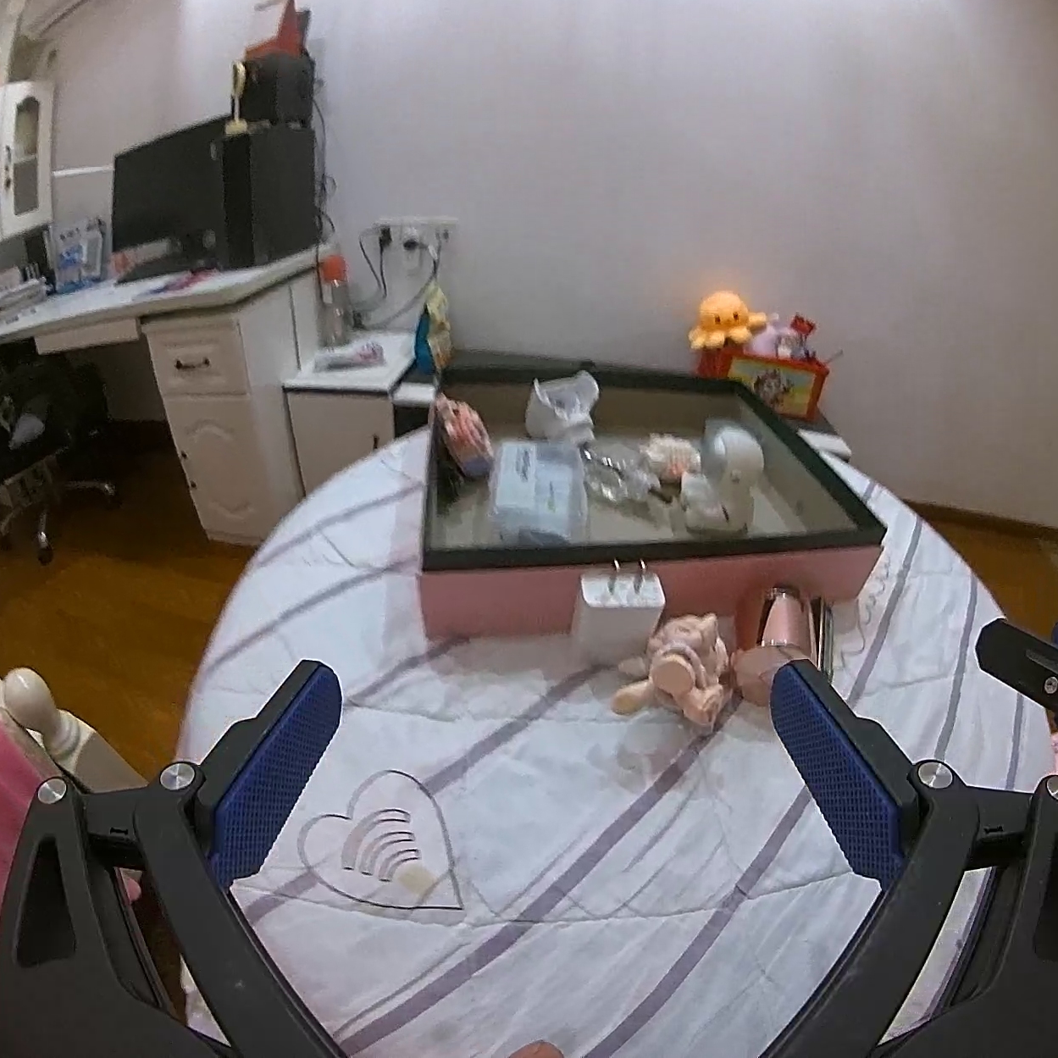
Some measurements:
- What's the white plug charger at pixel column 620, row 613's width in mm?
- The white plug charger at pixel column 620, row 613: about 42 millimetres.
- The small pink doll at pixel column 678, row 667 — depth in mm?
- I'd estimate 200 millimetres.
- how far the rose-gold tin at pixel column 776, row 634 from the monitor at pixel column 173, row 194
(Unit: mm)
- Best guess: 1764 millimetres.
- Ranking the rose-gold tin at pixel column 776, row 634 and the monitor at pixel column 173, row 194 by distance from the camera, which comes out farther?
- That would be the monitor.
